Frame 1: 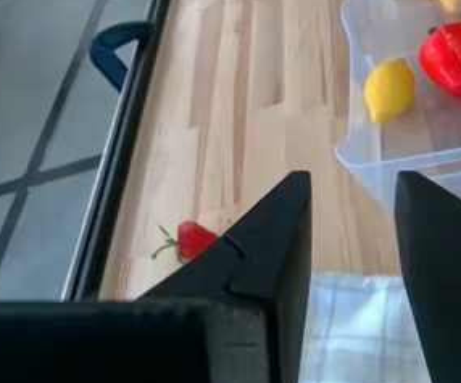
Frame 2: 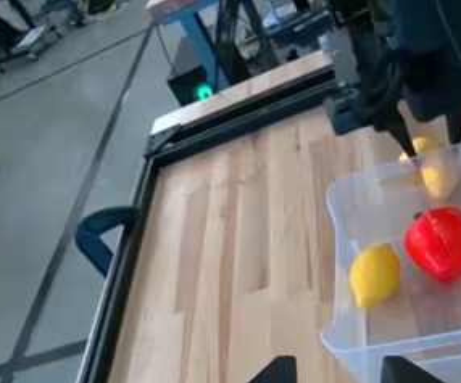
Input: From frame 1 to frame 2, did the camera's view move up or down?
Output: up
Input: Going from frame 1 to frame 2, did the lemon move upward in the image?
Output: no
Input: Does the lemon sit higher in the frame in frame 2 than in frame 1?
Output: no
